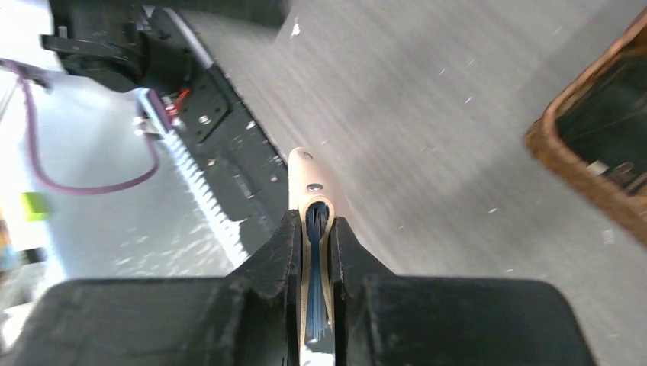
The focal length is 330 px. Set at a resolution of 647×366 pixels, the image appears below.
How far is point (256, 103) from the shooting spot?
0.384 m

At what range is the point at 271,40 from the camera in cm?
37.4

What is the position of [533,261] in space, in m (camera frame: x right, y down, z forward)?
(0.163, 0.061, 0.256)

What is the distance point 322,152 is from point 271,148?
2.60 inches

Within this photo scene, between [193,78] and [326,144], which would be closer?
[326,144]

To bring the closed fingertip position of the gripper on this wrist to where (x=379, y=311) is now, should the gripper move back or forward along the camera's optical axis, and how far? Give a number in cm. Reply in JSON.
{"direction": "back", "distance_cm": 11.0}

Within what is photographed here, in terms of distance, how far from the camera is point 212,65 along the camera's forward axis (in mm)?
414

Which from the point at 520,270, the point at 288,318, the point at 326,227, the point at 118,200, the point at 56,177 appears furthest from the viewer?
the point at 56,177

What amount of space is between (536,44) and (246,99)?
29.2 centimetres

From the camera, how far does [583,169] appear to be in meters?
0.186

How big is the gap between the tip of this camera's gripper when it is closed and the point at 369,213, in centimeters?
17.7

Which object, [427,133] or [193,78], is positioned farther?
[193,78]

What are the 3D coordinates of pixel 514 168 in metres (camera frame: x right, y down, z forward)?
(0.152, -0.012, 0.263)

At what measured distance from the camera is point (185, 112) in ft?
1.413

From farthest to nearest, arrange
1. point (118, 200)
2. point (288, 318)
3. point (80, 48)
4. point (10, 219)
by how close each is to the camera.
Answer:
1. point (10, 219)
2. point (118, 200)
3. point (80, 48)
4. point (288, 318)

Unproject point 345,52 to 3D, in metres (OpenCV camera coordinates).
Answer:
(0.020, -0.133, 0.332)

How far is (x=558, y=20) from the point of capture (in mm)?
249

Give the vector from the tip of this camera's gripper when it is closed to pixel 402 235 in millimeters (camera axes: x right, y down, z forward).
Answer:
(74, 31, 155)

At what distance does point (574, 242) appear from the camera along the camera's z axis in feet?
0.802

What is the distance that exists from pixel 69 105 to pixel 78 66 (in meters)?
0.350

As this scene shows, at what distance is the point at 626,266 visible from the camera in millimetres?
231

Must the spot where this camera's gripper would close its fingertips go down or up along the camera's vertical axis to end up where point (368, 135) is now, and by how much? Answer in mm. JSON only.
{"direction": "up", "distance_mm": 64}

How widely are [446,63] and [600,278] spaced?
0.668ft

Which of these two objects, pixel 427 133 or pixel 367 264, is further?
pixel 427 133

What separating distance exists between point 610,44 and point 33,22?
463 mm

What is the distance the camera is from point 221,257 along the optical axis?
405 mm

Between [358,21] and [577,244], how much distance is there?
0.270 meters
